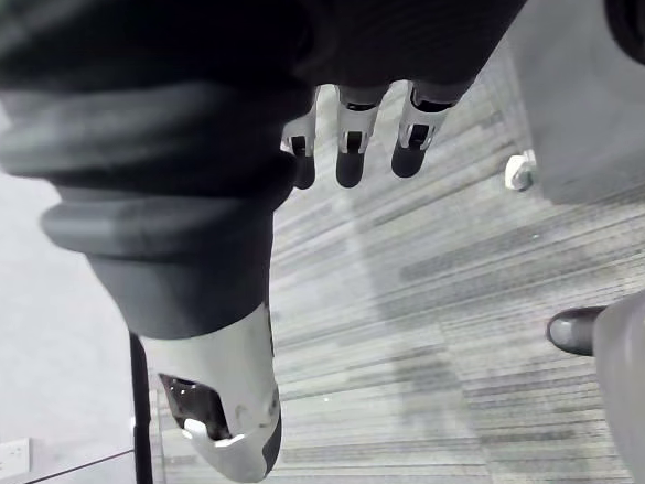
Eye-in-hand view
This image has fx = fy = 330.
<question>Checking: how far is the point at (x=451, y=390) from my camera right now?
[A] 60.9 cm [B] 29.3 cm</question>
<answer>A</answer>
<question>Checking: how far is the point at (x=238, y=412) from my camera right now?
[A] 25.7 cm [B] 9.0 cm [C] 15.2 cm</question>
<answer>B</answer>
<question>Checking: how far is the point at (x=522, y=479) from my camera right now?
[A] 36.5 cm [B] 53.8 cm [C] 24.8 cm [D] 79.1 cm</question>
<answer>B</answer>
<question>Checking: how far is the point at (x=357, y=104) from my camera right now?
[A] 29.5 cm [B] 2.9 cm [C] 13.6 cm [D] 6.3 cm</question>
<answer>C</answer>
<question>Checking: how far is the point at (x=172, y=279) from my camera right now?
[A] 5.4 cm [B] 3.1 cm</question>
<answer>A</answer>
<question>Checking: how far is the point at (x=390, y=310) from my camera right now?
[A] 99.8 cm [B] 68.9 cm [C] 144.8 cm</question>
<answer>B</answer>
